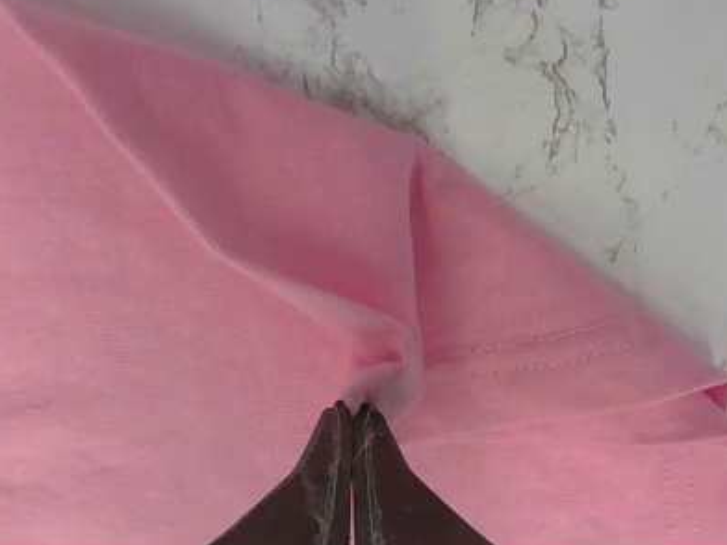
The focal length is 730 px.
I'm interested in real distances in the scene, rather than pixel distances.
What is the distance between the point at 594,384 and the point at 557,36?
82mm

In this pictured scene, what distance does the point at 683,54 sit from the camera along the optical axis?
165 millimetres

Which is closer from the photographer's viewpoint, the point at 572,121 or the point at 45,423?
the point at 572,121

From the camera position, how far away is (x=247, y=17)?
0.17 metres

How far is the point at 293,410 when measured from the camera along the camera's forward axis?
18.7cm

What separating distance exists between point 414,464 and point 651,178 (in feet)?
0.30

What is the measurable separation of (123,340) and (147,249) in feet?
0.08

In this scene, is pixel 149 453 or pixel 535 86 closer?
pixel 535 86

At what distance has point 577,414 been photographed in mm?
179

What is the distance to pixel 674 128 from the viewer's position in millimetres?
169

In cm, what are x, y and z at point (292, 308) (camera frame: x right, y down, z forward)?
(-1.8, 0.9, 18.0)

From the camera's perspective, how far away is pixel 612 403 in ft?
0.58

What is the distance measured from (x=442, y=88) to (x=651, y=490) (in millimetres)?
116

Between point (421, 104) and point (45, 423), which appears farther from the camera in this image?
point (45, 423)

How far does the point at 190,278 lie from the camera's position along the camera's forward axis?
0.18 meters

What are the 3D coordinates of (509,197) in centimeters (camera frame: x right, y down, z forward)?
(3.4, -1.8, 17.3)

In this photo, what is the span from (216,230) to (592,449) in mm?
110

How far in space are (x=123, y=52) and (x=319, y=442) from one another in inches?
3.83

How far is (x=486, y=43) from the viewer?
0.544 feet

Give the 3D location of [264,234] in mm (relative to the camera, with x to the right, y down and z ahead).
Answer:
(-23, -9, 172)

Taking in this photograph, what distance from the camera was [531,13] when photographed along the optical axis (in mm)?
164
